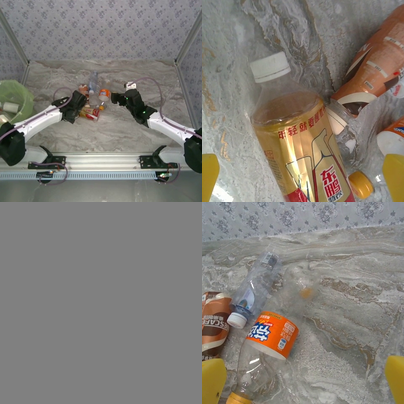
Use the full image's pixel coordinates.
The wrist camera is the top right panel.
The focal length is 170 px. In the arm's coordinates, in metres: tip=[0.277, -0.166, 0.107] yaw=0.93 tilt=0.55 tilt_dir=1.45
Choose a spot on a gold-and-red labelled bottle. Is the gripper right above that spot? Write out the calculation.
Gold-and-red labelled bottle: at (300, 143)
Going straight down, the gripper lands at: (279, 141)
Gap right in the picture ≈ 0.014 m
Gap up in the picture ≈ -0.002 m
Picture right, in the arm's axes = (cos(yaw), sin(yaw)) = (cos(0.93), sin(0.93)) = (0.598, 0.802)
Picture up, in the arm's axes = (-sin(yaw), cos(yaw)) = (-0.802, 0.598)
Move = gap right × picture right + gap up × picture up = 0.014 × (0.598, 0.802) + (-0.002) × (-0.802, 0.598) = (0.010, 0.010) m
Target = tip + move = (0.277, -0.166) + (0.010, 0.010) = (0.287, -0.156) m
Length of the move = √(0.010² + 0.010²) = 0.014 m
Lined up (within 0.02 m)? 0.014 < 0.02, so yes
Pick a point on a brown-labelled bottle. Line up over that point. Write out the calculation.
Brown-labelled bottle: at (384, 55)
Going straight down, the gripper lands at: (279, 141)
Gap right in the picture ≈ 0.115 m
Gap up in the picture ≈ 0.066 m
Picture right, in the arm's axes = (cos(yaw), sin(yaw)) = (cos(0.93), sin(0.93)) = (0.598, 0.802)
Picture up, in the arm's axes = (-sin(yaw), cos(yaw)) = (-0.802, 0.598)
Move = gap right × picture right + gap up × picture up = 0.115 × (0.598, 0.802) + 0.066 × (-0.802, 0.598) = (0.016, 0.132) m
Target = tip + move = (0.277, -0.166) + (0.016, 0.132) = (0.293, -0.034) m
Length of the move = √(0.016² + 0.132²) = 0.133 m
Lined up already (within 0.02 m)? 0.133 ≥ 0.02, so no
